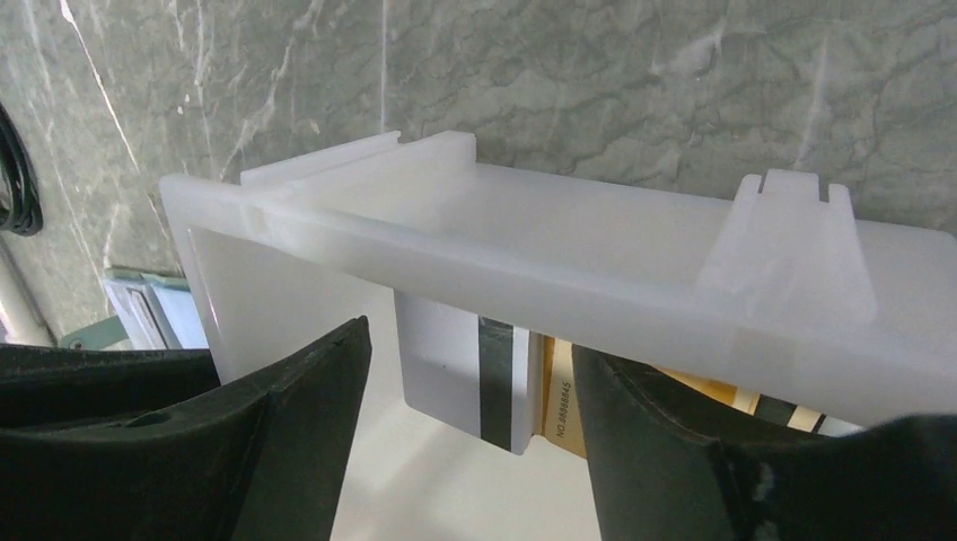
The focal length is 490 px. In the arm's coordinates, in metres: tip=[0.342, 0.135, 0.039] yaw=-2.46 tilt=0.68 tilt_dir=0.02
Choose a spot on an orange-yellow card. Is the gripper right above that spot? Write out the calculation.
Orange-yellow card: at (555, 390)
Going straight down, the gripper lands at: (472, 326)
Gap right in the image: about 0.024 m
Gap up in the image: about -0.022 m
Image right, in the arm's axes = (cos(yaw), sin(yaw)) = (cos(-2.46), sin(-2.46)) = (-0.777, -0.630)
Image up, in the arm's axes = (-sin(yaw), cos(yaw)) = (0.630, -0.777)
Move = gap right * image right + gap up * image up = 0.024 * (-0.777, -0.630) + (-0.022) * (0.630, -0.777) = (-0.033, 0.002) m
Goal = tip + move = (0.342, 0.135) + (-0.033, 0.002) = (0.309, 0.137) m
Distance to move = sqrt((-0.033)^2 + 0.002^2) = 0.033 m
Lined up (within 0.02 m)? 0.033 >= 0.02, so no
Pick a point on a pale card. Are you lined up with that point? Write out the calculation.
Pale card: at (451, 372)
Going straight down, the gripper lands at: (472, 326)
Gap right in the image: about -0.008 m
Gap up in the image: about -0.021 m
Image right, in the arm's axes = (cos(yaw), sin(yaw)) = (cos(-2.46), sin(-2.46)) = (-0.777, -0.630)
Image up, in the arm's axes = (-sin(yaw), cos(yaw)) = (0.630, -0.777)
Move = gap right * image right + gap up * image up = -0.008 * (-0.777, -0.630) + (-0.021) * (0.630, -0.777) = (-0.007, 0.021) m
Goal = tip + move = (0.342, 0.135) + (-0.007, 0.021) = (0.335, 0.156) m
Distance to move = sqrt((-0.007)^2 + 0.021^2) = 0.022 m
Lined up (within 0.02 m)? 0.022 >= 0.02, so no
